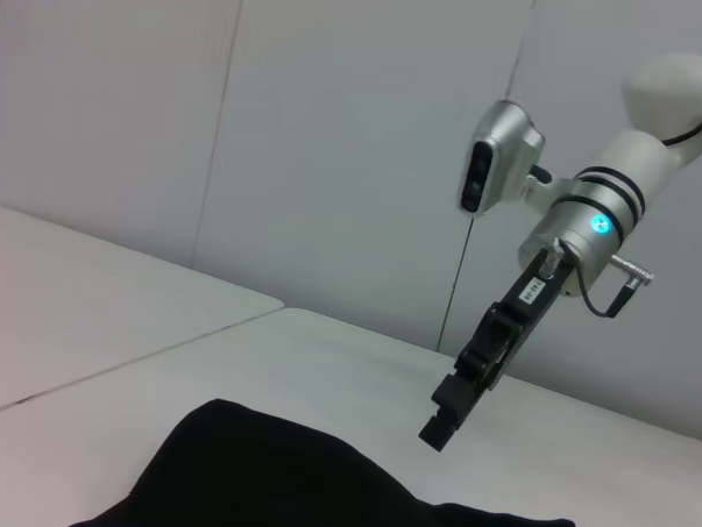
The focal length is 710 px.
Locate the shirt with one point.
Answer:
(296, 490)

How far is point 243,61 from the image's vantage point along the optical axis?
3.032ft

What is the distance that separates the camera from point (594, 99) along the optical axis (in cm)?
81.2

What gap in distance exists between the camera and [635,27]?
31.20 inches

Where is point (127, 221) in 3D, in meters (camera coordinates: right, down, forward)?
(-0.317, -0.060, 1.004)

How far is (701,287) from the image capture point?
80.6 cm

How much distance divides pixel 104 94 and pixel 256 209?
0.272 metres

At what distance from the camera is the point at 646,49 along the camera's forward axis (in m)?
0.792

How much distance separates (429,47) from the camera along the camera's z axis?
856 mm

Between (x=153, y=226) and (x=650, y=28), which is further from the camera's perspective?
(x=153, y=226)

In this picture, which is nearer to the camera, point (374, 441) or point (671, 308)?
point (374, 441)

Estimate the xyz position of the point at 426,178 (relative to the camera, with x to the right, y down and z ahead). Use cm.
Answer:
(9.3, -10.5, 87.6)

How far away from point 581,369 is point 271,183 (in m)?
0.451

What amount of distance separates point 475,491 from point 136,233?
2.125 feet

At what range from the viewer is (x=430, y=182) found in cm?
87.6

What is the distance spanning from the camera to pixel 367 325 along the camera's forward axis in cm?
92.2

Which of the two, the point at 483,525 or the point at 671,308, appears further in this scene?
the point at 671,308

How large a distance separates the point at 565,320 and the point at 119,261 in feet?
1.841
